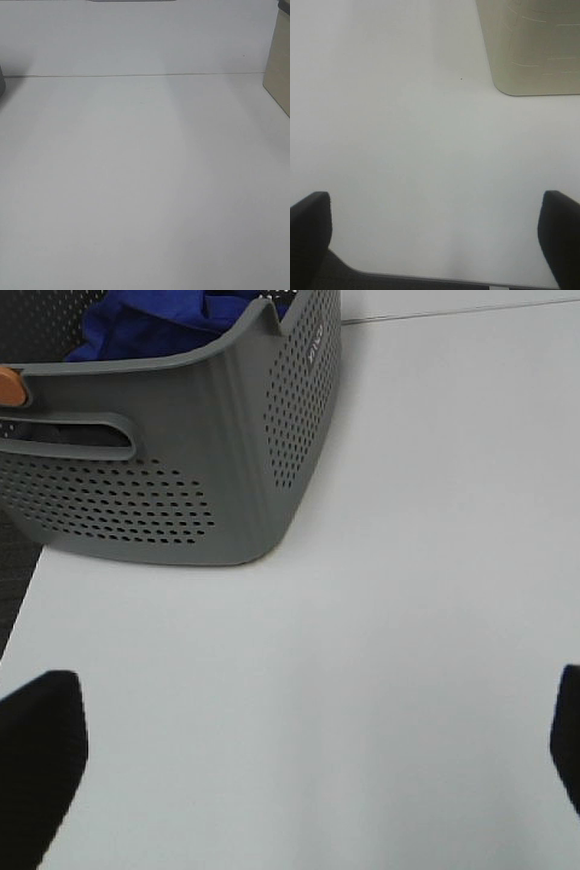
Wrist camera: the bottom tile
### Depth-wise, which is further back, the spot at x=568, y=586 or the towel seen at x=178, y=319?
The towel seen at x=178, y=319 is deeper.

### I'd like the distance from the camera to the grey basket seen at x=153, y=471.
39.3 centimeters, roughly.

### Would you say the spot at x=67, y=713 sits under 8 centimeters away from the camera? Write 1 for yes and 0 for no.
0

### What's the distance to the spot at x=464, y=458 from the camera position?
Around 52.4 centimeters.

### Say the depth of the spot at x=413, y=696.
Its depth is about 39.5 centimeters.

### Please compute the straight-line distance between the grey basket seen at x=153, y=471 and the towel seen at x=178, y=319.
About 20.5 centimeters apart.

